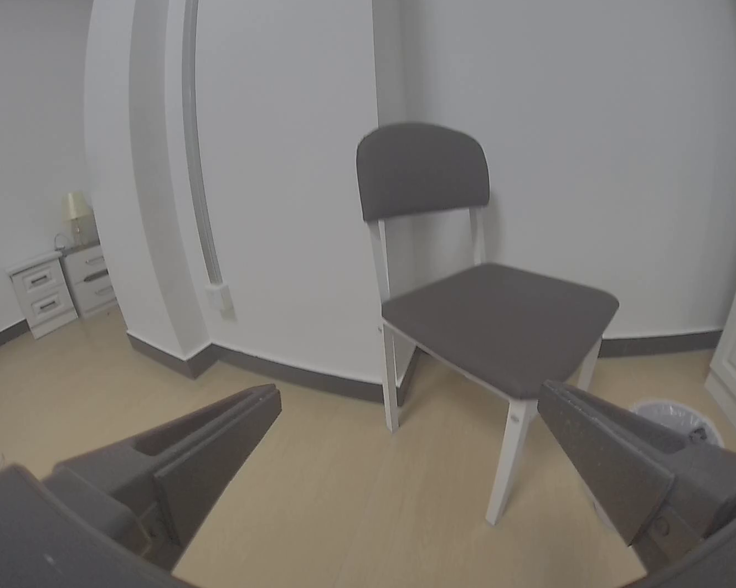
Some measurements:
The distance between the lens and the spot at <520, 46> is 56 centimeters.
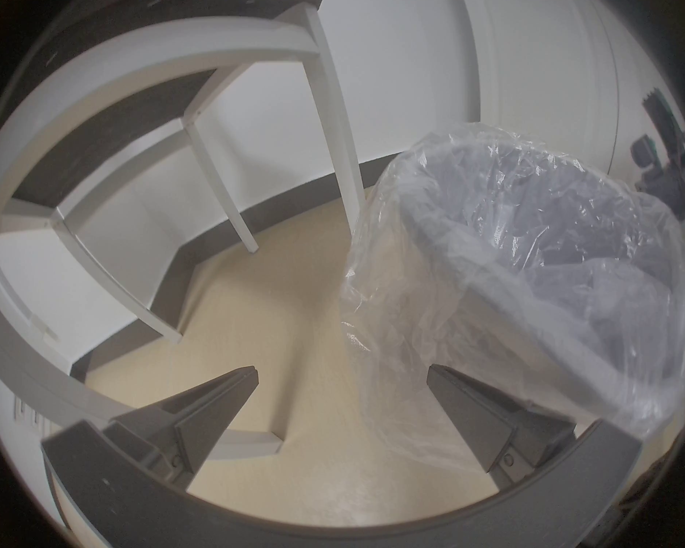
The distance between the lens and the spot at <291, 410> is 24 centimeters.
